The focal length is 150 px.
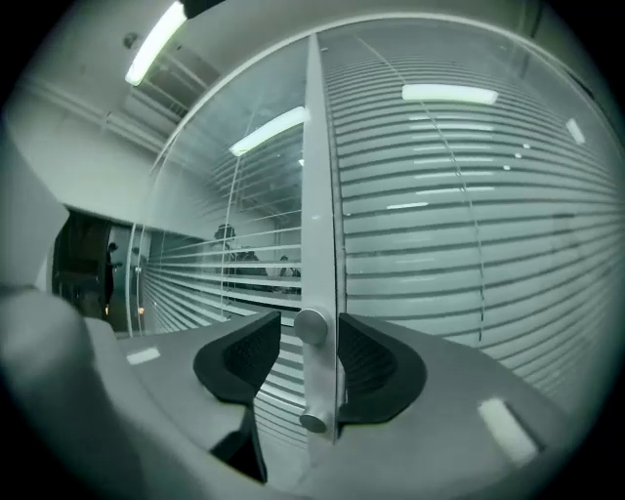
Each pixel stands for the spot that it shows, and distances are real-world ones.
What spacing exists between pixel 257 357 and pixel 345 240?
12.8cm

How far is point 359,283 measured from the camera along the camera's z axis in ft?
0.46

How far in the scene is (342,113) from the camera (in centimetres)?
18.5

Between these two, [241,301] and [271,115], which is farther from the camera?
[271,115]

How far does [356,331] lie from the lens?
7.0cm

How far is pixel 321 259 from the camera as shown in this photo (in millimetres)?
142

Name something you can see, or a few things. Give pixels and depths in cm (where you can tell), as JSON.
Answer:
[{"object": "frame post", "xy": [317, 176], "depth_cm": 16.0}, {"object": "blinds", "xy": [470, 226]}]

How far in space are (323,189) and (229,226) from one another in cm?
19.3

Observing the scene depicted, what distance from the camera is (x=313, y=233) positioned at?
0.492 feet

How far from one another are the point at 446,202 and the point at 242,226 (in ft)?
0.93

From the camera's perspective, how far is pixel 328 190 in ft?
0.50

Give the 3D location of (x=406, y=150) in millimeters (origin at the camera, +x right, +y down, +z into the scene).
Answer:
(114, -117, 143)

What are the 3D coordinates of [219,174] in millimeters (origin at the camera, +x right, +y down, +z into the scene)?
(-230, -178, 304)

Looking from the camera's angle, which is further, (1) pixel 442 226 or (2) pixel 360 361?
(1) pixel 442 226

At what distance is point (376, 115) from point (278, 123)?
0.20m

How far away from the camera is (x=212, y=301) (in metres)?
0.24

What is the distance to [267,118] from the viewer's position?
0.28 metres

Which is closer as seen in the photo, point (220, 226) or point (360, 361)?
point (360, 361)
